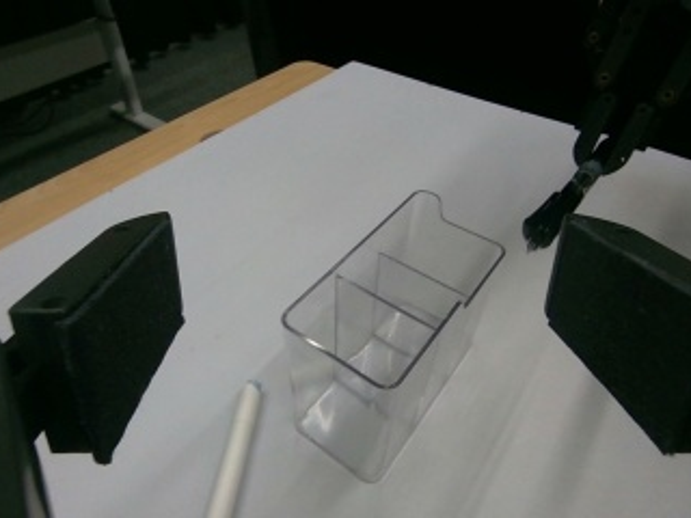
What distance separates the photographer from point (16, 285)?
35.9 cm

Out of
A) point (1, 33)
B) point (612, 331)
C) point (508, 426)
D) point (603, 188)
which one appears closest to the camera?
point (612, 331)

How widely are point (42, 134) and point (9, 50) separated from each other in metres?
0.450

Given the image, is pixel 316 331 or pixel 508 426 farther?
pixel 508 426

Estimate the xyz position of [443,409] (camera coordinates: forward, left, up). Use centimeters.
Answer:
(29.3, -6.1, -9.3)

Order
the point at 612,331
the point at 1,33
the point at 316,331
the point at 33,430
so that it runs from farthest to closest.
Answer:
the point at 1,33, the point at 316,331, the point at 612,331, the point at 33,430

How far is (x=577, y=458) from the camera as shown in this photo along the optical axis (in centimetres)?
27.2

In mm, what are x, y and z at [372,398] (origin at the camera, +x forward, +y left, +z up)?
(195, -11, -58)

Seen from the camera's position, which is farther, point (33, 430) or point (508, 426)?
point (508, 426)

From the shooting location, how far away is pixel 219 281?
1.203ft

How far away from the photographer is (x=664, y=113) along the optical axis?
248 mm

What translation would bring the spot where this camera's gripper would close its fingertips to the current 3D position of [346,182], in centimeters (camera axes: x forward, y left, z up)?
(35.6, 0.0, 7.1)

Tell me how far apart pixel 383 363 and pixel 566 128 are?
397 mm

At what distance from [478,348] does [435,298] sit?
0.274ft

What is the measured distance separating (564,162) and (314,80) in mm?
366

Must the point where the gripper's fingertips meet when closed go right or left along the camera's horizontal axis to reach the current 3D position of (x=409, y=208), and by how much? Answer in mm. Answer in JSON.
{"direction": "right", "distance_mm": 36}

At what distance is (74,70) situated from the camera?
1.672 metres

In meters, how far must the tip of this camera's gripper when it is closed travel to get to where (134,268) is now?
0.047

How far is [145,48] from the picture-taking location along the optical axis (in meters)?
2.344

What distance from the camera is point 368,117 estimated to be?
56.0 centimetres

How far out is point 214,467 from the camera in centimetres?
26.4

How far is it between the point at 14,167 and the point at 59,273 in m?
2.036

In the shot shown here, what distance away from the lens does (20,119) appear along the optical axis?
1.955 m

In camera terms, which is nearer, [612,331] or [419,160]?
[612,331]

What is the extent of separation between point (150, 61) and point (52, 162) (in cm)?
96.0

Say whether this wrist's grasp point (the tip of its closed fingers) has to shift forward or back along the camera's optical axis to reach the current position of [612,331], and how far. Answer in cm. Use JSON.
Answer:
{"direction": "back", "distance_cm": 2.0}

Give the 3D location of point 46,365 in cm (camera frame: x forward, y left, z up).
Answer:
(6.5, 4.3, -1.5)
